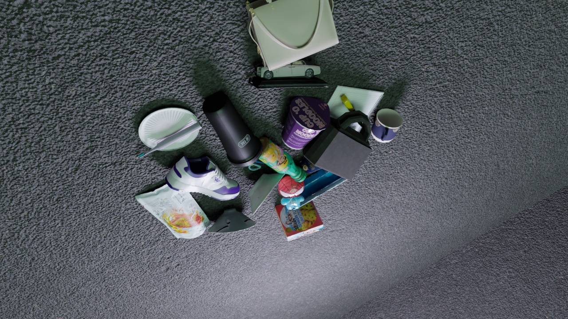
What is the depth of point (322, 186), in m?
1.427
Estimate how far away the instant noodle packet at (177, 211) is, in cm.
132.9
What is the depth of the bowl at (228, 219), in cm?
144.0
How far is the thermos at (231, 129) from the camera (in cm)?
109.6
